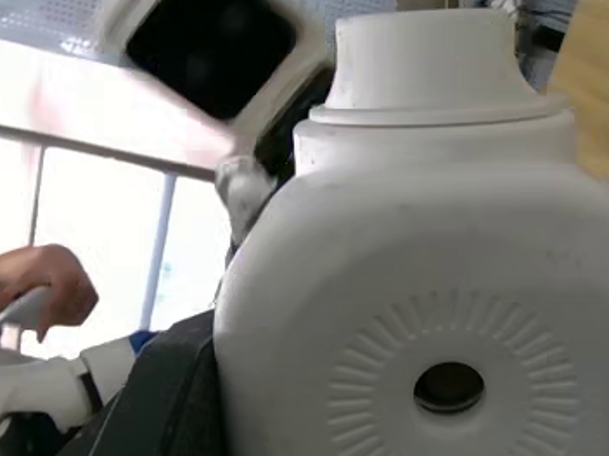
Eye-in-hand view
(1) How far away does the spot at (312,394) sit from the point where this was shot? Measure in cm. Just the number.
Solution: 7.8
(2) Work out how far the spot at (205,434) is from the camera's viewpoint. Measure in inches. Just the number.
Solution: 3.1
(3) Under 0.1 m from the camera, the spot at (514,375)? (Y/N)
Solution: Y
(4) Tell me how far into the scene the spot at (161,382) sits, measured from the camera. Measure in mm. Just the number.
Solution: 77
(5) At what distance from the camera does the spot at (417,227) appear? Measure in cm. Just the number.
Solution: 7.2
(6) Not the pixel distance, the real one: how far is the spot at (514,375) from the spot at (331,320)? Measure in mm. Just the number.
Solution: 22
